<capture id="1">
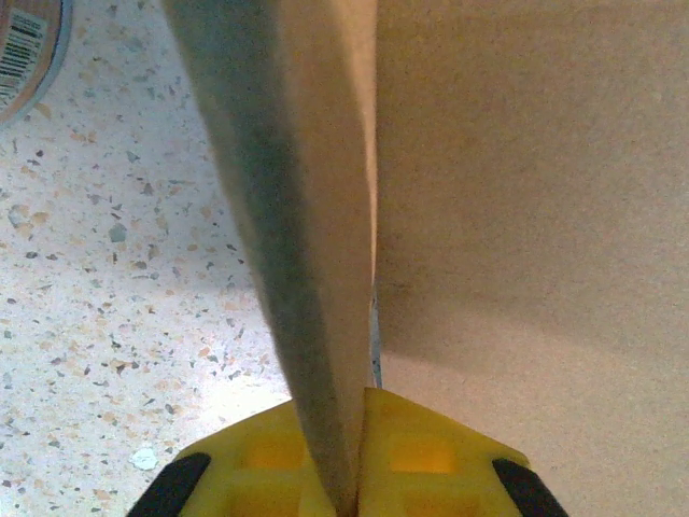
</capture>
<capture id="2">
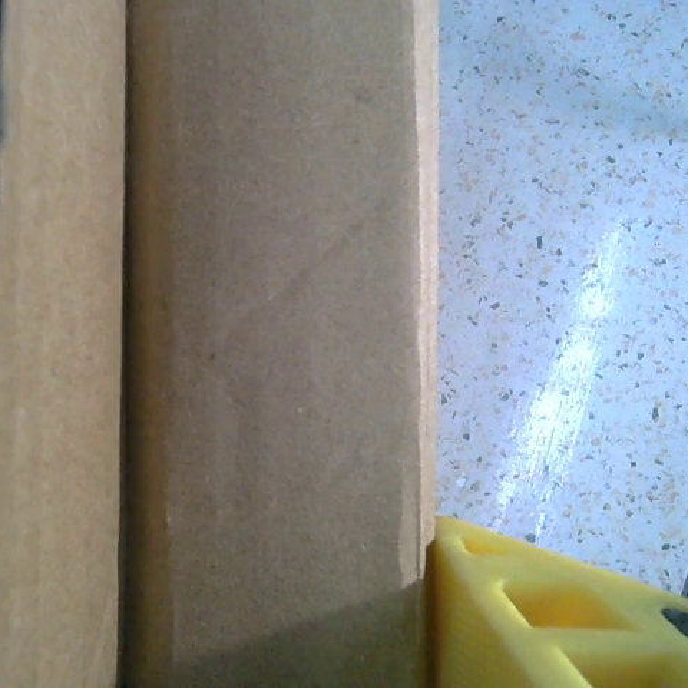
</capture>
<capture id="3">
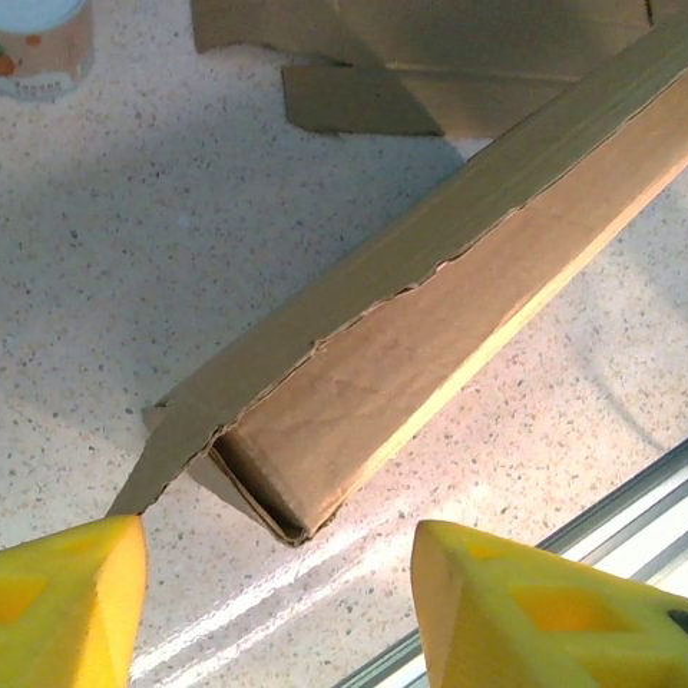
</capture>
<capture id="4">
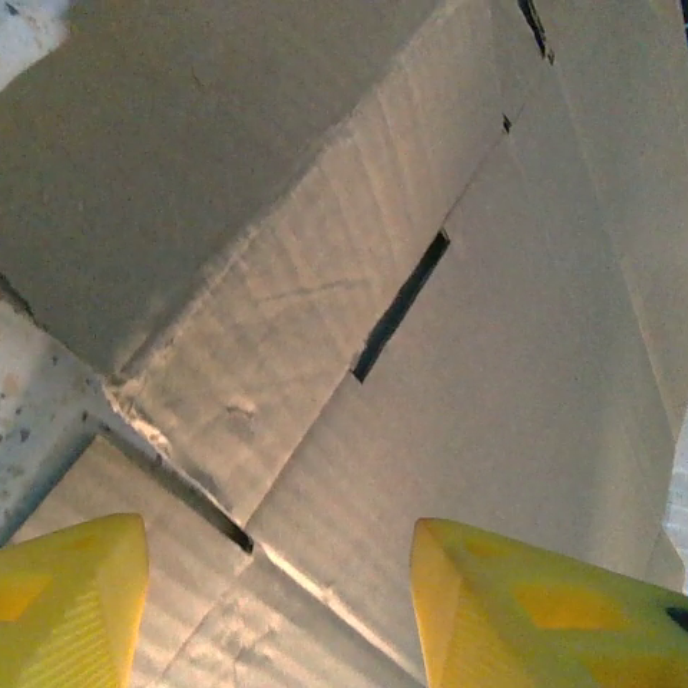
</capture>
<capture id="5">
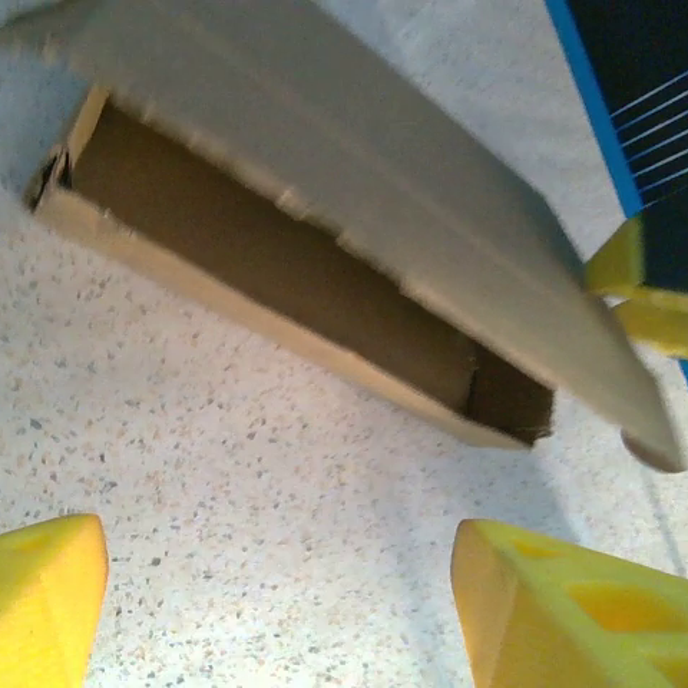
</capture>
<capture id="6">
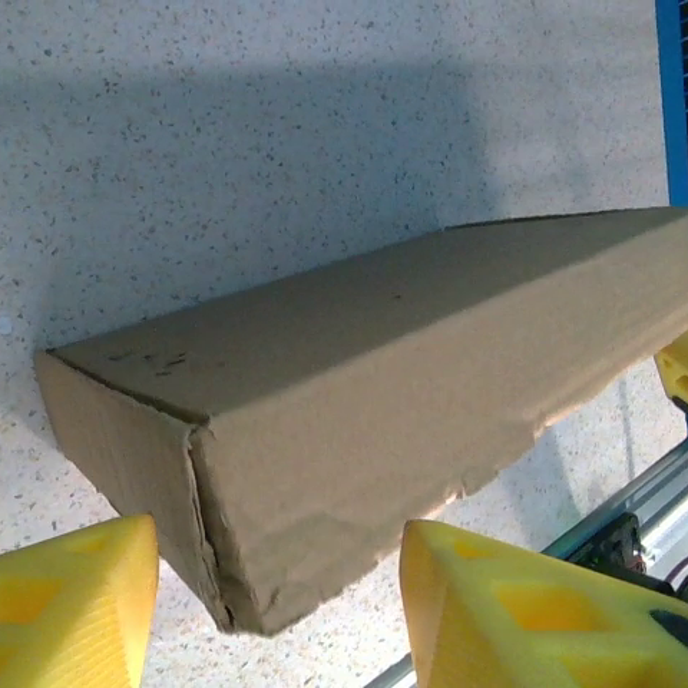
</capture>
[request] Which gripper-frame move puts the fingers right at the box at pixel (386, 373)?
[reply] 27 mm to the right, then 0 mm up, then 58 mm forward
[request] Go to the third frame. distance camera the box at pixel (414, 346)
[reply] 175 mm
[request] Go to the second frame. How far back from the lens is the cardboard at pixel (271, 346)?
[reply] 71 mm
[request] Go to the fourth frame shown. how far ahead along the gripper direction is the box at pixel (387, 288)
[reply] 81 mm
